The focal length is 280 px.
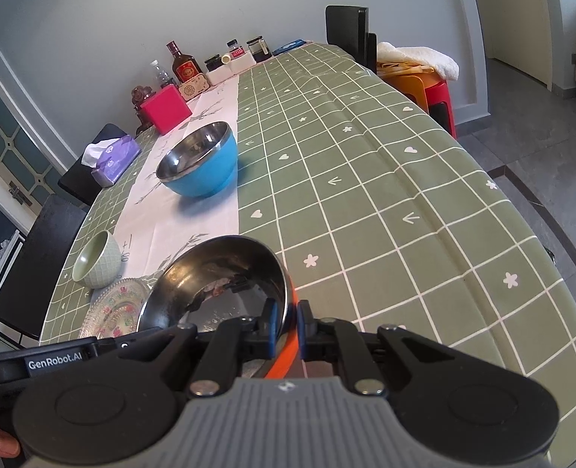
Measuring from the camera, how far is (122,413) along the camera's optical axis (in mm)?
41

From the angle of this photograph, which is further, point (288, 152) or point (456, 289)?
point (288, 152)

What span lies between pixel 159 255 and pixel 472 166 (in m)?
0.41

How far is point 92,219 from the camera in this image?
61.2 cm

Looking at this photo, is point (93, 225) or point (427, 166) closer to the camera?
point (427, 166)

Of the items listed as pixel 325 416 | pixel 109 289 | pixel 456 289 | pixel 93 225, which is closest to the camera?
pixel 325 416

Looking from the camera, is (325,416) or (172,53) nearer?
(325,416)

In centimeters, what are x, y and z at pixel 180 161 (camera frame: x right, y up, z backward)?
(-17.0, 11.5, -41.3)

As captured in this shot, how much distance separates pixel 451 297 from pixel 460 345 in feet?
0.13

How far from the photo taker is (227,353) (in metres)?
0.07

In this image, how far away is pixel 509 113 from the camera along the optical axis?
1.27 meters

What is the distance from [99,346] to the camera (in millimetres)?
126

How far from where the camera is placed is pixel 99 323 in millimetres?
300

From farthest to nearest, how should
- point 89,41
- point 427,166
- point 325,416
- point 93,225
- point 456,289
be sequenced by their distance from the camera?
point 89,41 → point 93,225 → point 427,166 → point 456,289 → point 325,416

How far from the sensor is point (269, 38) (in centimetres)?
93.4

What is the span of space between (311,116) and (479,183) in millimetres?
299

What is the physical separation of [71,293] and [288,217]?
1.540ft

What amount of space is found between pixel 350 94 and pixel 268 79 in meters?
0.36

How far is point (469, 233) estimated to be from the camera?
0.674 ft

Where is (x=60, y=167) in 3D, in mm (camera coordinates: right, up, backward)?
(-1251, 376, -1138)

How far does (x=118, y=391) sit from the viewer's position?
1.85 inches

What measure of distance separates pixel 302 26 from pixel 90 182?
3.259ft

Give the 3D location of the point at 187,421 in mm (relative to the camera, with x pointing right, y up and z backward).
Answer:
(-20, -36, -43)
